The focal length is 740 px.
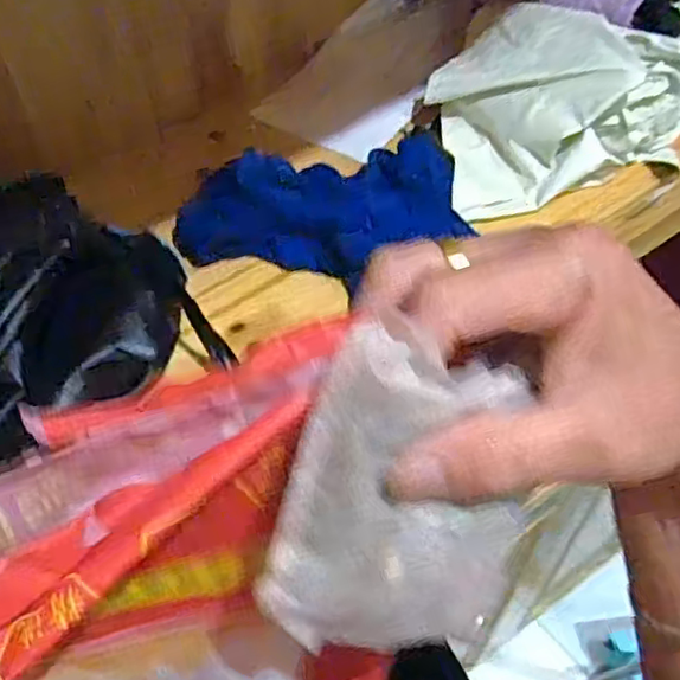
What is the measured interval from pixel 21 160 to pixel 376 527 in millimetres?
439

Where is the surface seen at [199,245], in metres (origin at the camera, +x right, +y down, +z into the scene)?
(-0.101, -0.066, 0.530)

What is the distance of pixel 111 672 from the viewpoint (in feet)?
0.871

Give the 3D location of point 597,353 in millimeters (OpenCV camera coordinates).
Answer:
(70, 5, 210)

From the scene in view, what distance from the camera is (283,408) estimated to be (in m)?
0.213

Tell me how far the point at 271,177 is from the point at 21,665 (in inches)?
15.66

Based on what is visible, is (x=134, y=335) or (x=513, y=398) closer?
(x=513, y=398)

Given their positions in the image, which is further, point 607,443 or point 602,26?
point 602,26

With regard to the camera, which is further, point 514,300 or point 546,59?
point 546,59

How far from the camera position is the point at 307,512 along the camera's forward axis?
0.210 m

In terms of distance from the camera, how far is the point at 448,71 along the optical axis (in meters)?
0.603

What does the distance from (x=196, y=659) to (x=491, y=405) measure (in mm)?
161

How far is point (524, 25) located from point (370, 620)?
20.30 inches

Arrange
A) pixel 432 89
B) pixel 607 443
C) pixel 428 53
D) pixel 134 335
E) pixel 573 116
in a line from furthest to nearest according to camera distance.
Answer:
pixel 428 53
pixel 432 89
pixel 573 116
pixel 134 335
pixel 607 443

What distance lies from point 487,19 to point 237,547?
53.9cm

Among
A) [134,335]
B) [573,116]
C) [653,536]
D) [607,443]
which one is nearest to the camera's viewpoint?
[607,443]

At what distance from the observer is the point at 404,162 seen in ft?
1.845

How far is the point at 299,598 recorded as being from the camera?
21.6 cm

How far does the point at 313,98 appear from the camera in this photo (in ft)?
2.203

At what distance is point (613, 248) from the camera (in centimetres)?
20.6

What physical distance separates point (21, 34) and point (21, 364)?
255mm

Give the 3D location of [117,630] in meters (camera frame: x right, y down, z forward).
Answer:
(-0.082, 0.108, 0.258)

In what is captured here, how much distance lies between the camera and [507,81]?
578 mm
